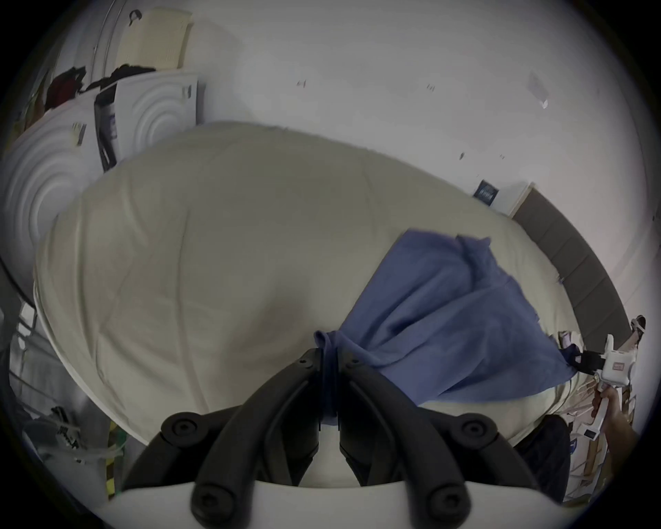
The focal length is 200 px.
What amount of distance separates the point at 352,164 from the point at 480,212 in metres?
0.64

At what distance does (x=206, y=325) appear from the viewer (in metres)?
0.18

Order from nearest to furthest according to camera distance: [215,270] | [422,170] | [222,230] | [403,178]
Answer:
1. [215,270]
2. [222,230]
3. [403,178]
4. [422,170]

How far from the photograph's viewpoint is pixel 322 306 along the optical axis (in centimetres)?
23.1

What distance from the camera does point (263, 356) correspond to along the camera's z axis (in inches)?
6.99

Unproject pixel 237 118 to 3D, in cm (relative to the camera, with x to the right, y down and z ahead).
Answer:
(-55.9, -87.6, 86.8)

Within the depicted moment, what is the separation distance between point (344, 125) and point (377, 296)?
39.50 inches

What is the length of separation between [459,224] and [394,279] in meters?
0.41

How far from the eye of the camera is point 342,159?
2.022 feet

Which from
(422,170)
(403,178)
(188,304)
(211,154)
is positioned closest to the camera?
(188,304)

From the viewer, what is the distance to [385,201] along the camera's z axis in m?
0.46

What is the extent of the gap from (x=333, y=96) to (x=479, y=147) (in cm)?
88.3

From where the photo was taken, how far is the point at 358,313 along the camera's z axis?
0.769 ft

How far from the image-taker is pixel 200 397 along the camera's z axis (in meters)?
0.13

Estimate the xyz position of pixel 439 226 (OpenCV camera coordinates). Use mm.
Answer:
(282, -101, 452)

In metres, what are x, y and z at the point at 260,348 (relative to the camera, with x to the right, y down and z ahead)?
(-0.073, 0.086, 0.182)

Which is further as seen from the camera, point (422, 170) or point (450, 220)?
point (422, 170)

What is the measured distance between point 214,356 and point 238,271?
0.11 m

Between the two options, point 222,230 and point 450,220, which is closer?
point 222,230

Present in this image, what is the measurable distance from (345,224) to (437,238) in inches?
6.97

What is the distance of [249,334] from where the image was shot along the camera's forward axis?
0.19 metres

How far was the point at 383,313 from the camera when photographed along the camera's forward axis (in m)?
0.24
